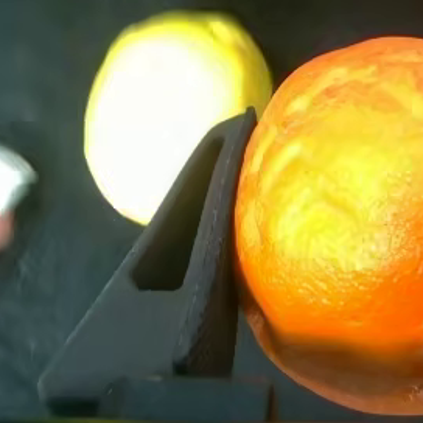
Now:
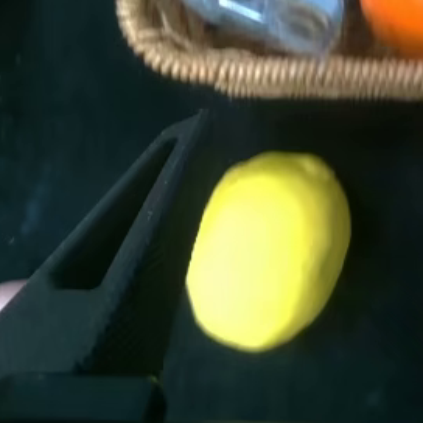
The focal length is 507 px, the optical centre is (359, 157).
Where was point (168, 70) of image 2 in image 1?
out of view
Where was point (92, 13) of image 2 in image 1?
out of view
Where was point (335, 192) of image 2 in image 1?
[253, 59]
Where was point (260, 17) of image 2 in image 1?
out of view
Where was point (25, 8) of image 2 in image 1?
out of view
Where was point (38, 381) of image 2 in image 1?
on the gripper
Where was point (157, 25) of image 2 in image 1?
out of view
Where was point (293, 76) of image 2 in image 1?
out of view
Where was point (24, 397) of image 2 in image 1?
on the gripper
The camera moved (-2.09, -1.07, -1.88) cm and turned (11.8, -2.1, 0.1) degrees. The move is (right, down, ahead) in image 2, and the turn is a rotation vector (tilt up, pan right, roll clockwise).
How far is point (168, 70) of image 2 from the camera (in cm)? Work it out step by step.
Same point in image 1: out of view, so can't triangulate
Estimated depth ~ 16.6 cm
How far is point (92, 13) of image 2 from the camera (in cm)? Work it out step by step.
Same point in image 1: out of view, so can't triangulate
Estimated depth ~ 23.2 cm
